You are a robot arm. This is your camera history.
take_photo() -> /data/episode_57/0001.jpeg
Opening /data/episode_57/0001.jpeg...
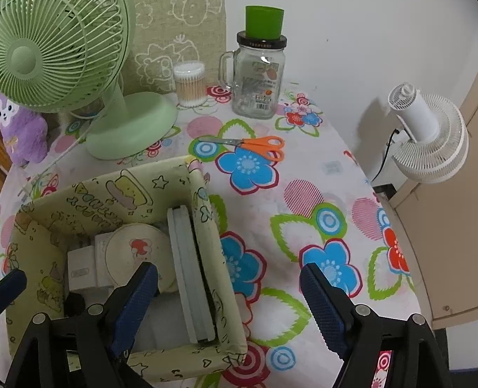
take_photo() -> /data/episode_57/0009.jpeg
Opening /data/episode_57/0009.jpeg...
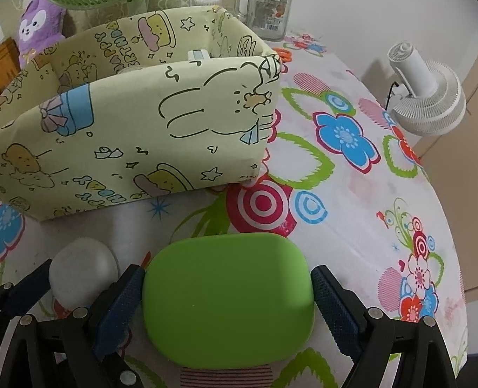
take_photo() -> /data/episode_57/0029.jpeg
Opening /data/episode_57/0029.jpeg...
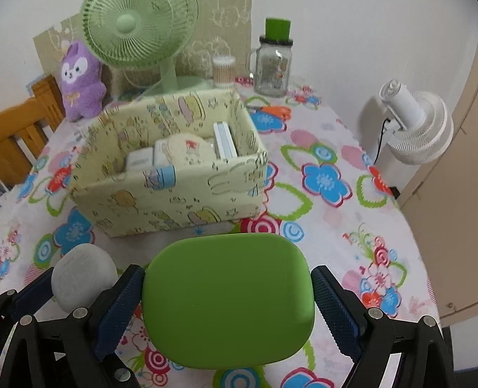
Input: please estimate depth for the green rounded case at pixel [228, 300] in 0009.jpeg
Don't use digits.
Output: Nine centimetres.
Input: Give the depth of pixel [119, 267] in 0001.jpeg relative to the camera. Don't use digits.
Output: Sixteen centimetres.
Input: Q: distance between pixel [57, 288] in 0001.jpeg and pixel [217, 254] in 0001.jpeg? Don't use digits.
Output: Nineteen centimetres.
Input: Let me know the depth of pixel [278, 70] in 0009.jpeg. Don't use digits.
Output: Eight centimetres.
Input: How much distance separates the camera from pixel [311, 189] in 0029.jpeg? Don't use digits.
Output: Twenty-nine centimetres.
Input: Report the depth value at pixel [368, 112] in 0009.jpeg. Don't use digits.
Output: Twenty-four centimetres.
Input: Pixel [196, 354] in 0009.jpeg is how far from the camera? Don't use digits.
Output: Eight centimetres.
